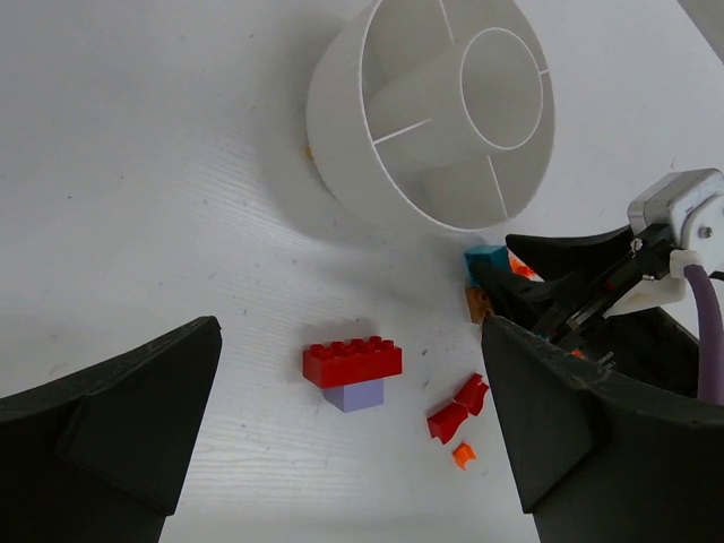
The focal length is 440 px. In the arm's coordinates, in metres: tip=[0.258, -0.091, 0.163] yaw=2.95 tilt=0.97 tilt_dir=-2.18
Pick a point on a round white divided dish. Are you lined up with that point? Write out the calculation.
Round white divided dish: pixel (431, 119)
Where the gripper would land, going straight down: (233, 297)
Error right in the picture: about 0.082 m
Error up in the picture: about 0.097 m
Picture right, in the arm's axes = (cos(yaw), sin(yaw)) = (cos(2.95), sin(2.95)) = (-0.982, 0.190)
Picture up, in the arm's axes = (-sin(yaw), cos(yaw)) = (-0.190, -0.982)
Move = error right * picture right + error up * picture up = 0.082 * (-0.982, 0.190) + 0.097 * (-0.190, -0.982) = (-0.099, -0.080) m
Goal = tip + move = (0.258, -0.091) + (-0.099, -0.080) = (0.159, -0.171) m
Length of the move = sqrt((-0.099)^2 + (-0.080)^2) = 0.127 m
Lined up (within 0.02 m)? 0.127 >= 0.02, so no
